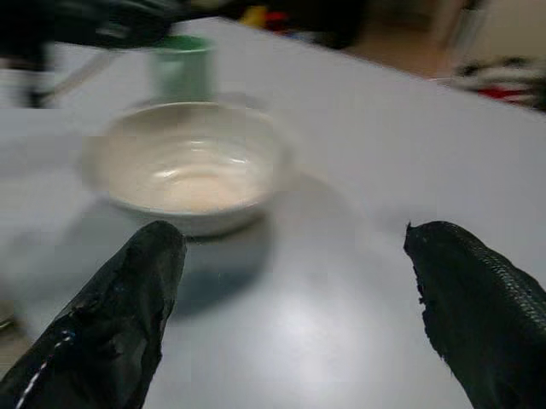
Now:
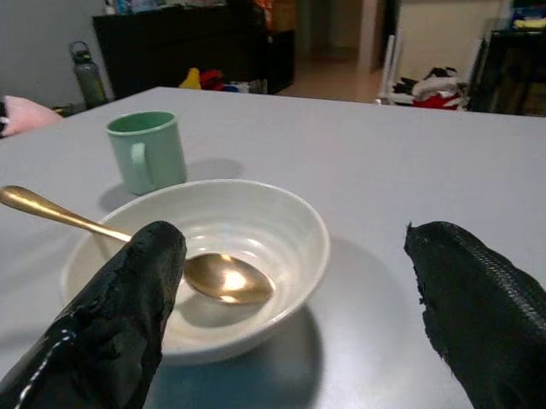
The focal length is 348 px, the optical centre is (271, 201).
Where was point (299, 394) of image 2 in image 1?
[249, 269]
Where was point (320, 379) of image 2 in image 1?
[269, 264]
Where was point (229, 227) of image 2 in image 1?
[234, 143]
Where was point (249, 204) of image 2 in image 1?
[254, 128]
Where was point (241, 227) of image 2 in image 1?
[244, 145]
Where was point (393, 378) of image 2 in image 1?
[325, 277]
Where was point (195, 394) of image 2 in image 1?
hidden
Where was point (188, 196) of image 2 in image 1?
[205, 109]
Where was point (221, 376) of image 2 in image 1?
[197, 245]
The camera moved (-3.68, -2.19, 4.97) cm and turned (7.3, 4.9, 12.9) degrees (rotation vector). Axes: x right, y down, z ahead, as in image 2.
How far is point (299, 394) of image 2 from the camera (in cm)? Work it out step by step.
Match in image 1: (249, 269)
Lens distortion: small
With the camera's turn undone = (249, 269) rotated by (-7.3, -4.9, -12.9) degrees = (239, 324)
Disparity in y = 324 - 394 = -70 px
Pixels from centre = 324 - 201 = 123 px
Depth = (focal length * move down - pixels from centre * move ahead) / disparity = (348 * (-2.19) - 123 * 4.97) / (-70) = (-762.12 - 611.31) / (-70) = -1373.43 / (-70) = 19.6 cm
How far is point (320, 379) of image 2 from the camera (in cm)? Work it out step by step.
Match in image 1: (269, 264)
Lens distortion: small
With the camera's turn undone = (269, 264) rotated by (-7.3, -4.9, -12.9) degrees = (259, 313)
Disparity in y = 313 - 379 = -66 px
Pixels from centre = 313 - 201 = 112 px
Depth = (focal length * move down - pixels from centre * move ahead) / disparity = (348 * (-2.19) - 112 * 4.97) / (-66) = (-762.12 - 556.64) / (-66) = -1318.76 / (-66) = 20.0 cm
